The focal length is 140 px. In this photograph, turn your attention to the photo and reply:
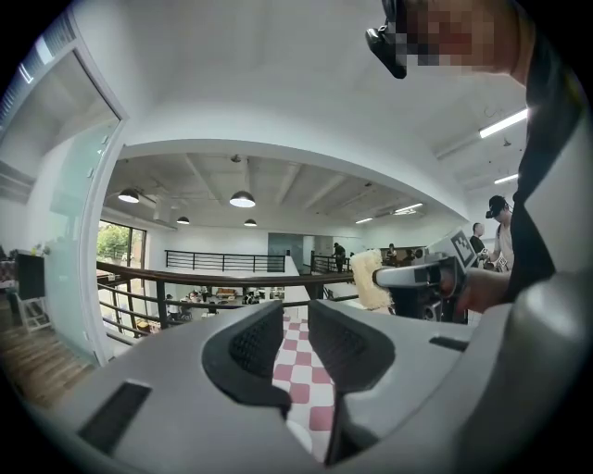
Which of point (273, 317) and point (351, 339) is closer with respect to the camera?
point (351, 339)

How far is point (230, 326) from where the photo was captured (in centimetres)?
6.7

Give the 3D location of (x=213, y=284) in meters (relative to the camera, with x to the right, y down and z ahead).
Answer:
(-0.625, 0.381, 0.945)

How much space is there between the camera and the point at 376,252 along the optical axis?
0.19m

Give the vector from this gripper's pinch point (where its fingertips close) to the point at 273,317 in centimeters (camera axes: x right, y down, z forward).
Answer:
(-2.5, 1.1, -1.1)

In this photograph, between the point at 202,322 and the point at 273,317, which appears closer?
the point at 202,322

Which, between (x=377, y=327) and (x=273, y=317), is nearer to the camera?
(x=377, y=327)

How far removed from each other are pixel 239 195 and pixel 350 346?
2946mm

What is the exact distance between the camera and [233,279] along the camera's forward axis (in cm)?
100.2

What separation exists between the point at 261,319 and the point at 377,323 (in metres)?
0.07

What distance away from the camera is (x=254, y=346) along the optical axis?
74 millimetres

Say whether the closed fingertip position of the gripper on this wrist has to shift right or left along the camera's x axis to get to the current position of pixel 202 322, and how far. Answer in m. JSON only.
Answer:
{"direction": "left", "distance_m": 0.063}

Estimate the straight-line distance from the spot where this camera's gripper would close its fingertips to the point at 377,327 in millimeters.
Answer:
63

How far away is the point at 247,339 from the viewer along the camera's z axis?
69mm

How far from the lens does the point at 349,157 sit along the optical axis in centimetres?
142.9

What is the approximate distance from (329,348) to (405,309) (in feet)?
0.59

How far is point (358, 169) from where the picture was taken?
61.24 inches

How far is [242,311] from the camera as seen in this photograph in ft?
0.29

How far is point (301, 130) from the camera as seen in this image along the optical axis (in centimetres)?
125.2

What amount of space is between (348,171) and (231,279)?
173.5 cm

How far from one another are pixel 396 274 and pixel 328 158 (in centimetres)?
152.2

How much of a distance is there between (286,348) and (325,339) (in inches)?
25.35

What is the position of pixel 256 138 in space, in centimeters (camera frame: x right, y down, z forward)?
(-37.1, -91.7, 114.2)

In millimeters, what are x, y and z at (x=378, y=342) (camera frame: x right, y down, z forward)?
(37, 48, 48)
